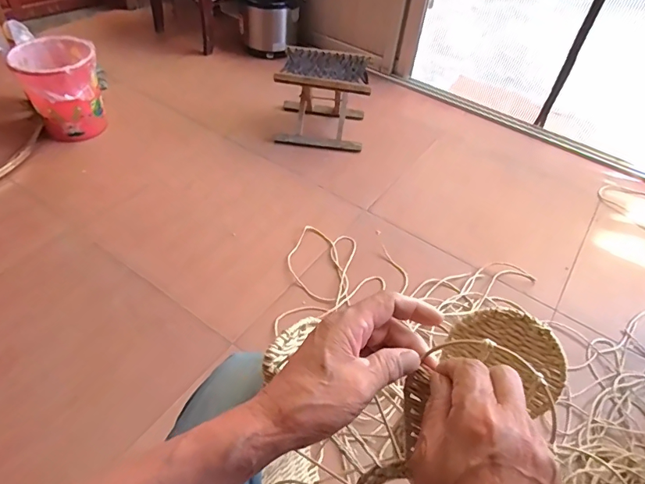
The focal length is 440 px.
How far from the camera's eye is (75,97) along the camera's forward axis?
1325mm

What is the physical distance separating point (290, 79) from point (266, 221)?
469mm

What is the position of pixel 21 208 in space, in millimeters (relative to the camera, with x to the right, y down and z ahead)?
(-841, -95, 1231)

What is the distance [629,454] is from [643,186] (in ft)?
3.268

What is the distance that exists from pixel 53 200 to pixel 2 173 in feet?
0.660

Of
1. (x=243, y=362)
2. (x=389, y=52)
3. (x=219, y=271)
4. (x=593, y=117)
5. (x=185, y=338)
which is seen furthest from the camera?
(x=389, y=52)

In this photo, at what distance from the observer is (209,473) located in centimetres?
29.1

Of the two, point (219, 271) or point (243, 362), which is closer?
point (243, 362)

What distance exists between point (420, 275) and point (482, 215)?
0.337 meters

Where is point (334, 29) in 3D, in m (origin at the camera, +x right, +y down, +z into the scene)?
(0.055, -0.971, 2.011)

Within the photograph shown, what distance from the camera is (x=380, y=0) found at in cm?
178.5

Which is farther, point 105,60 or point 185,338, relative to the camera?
point 105,60

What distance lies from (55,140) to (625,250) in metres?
1.795

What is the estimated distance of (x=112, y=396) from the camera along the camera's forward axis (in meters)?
0.917

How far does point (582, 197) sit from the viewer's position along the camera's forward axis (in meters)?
1.439

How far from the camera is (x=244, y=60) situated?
195.0cm

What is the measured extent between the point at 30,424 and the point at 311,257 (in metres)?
0.718

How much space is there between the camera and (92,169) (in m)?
1.369

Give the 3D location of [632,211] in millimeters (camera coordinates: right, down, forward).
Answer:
(992, -96, 1411)

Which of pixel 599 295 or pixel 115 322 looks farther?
pixel 599 295

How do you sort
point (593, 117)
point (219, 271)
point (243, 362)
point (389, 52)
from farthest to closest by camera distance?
point (389, 52) > point (593, 117) > point (219, 271) > point (243, 362)

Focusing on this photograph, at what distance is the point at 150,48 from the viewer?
1897mm

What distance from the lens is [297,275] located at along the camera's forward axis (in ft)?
3.818
